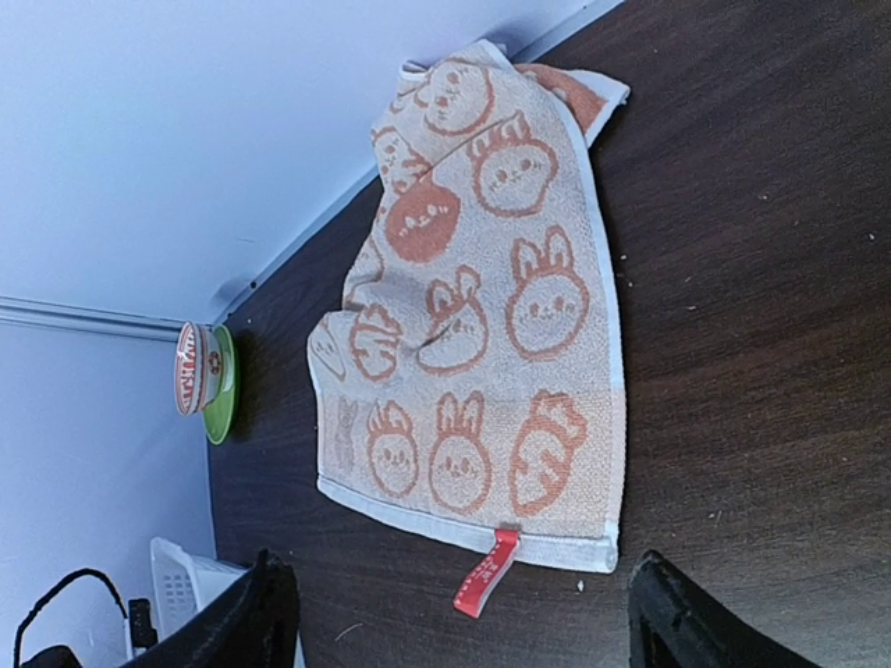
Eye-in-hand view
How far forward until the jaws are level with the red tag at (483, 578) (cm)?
7.9
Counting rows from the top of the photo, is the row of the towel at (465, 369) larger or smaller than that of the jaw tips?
smaller
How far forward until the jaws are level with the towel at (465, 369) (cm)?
16.2
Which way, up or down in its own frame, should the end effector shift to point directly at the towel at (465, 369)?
down
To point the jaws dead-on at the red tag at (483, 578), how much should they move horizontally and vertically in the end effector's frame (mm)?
13 right, 105 down
